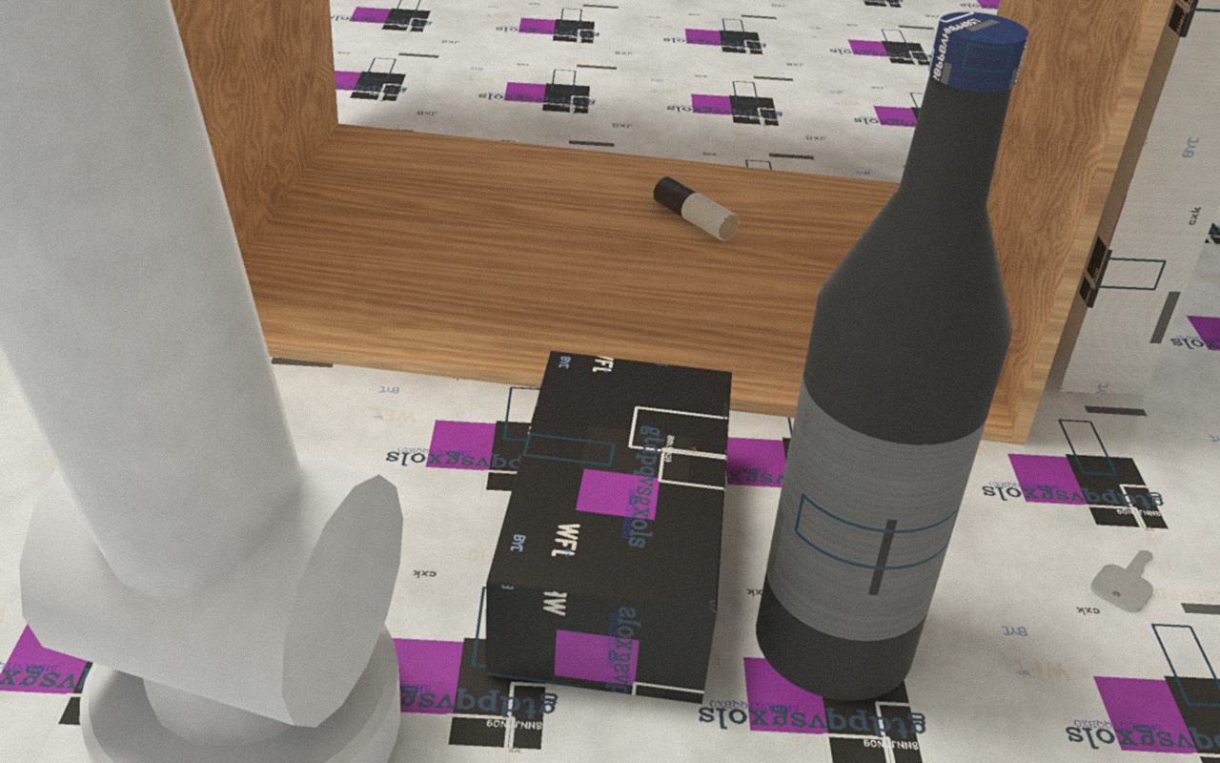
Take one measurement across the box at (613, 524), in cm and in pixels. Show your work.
True span ≈ 9.8 cm
Edges: (506, 511), (721, 538)
Apparent span = √((721 − 506)² + (538 − 511)²) = 217 px
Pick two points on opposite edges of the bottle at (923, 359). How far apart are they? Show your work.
True span ≈ 7.3 cm
Edges: (812, 326), (997, 382)
Apparent span = √((997 − 812)² + (382 − 326)²) = 193 px
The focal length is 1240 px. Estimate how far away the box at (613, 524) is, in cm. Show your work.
Distance = focal length × true span ÷ apparent span = 1240 × 9.8 ÷ 217 = 56.0 cm
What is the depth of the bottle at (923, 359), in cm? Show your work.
Distance = focal length × true span ÷ apparent span = 1240 × 7.3 ÷ 193 = 46.9 cm
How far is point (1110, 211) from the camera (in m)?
0.711
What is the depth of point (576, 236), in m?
0.878
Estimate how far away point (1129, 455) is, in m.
0.725
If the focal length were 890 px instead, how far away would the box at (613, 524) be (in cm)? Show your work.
Distance = focal length × true span ÷ apparent span = 890 × 9.8 ÷ 217 = 40.2 cm
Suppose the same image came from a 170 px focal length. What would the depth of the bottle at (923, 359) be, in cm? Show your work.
Distance = focal length × true span ÷ apparent span = 170 × 7.3 ÷ 193 = 6.4 cm
